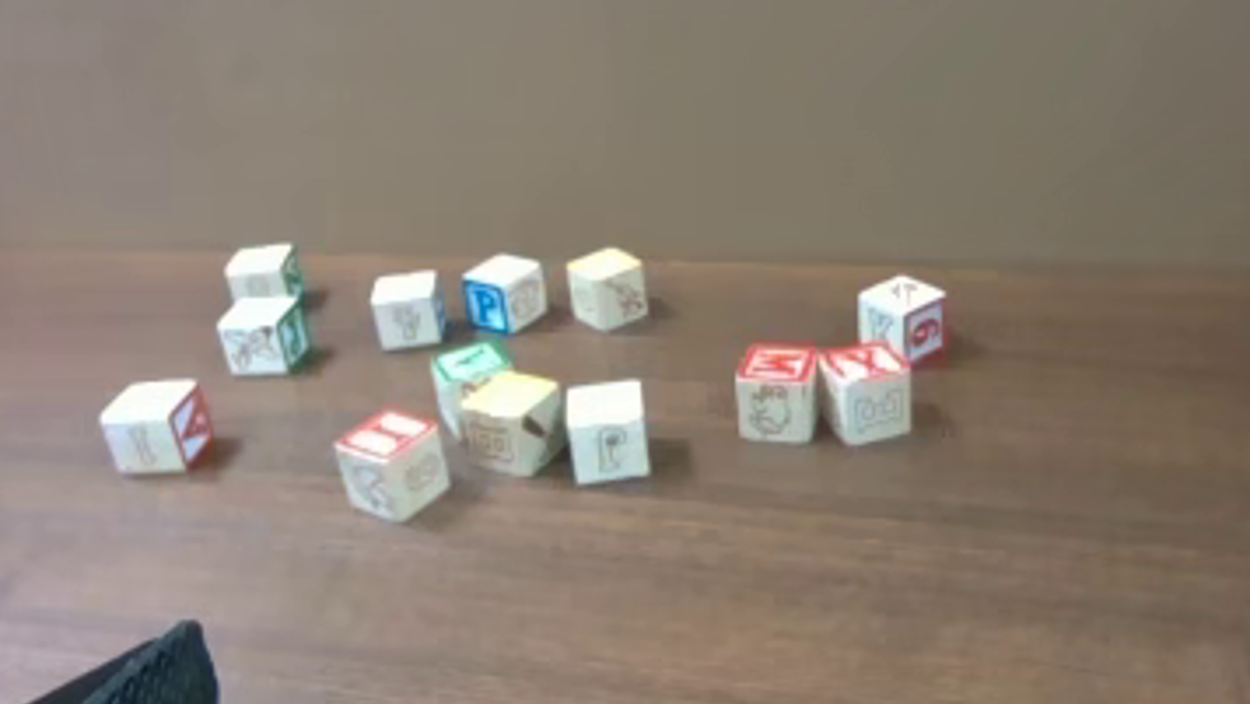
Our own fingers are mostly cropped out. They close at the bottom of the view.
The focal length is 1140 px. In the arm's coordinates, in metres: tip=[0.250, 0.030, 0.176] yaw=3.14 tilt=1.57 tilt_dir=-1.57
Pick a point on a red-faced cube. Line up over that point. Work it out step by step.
Red-faced cube: pixel (390, 446)
Spot straight below the gripper: below the picture
Error right in the picture ≈ -0.157 m
Error up in the picture ≈ 0.302 m
Picture right, in the arm's axes = (cos(yaw), sin(yaw)) = (cos(3.14), sin(3.14)) = (-1.000, 0.002)
Picture up, in the arm's axes = (-sin(yaw), cos(yaw)) = (-0.002, -1.000)
Move = error right · picture right + error up · picture up = -0.157 · (-1.000, 0.002) + 0.302 · (-0.002, -1.000) = (0.156, -0.302) m
New position = tip + move = (0.250, 0.030) + (0.156, -0.302) = (0.406, -0.272) m
Distance to move = √(0.156² + (-0.302)²) = 0.340 m
Lined up already (within 0.02 m)? 0.340 ≥ 0.02, so no
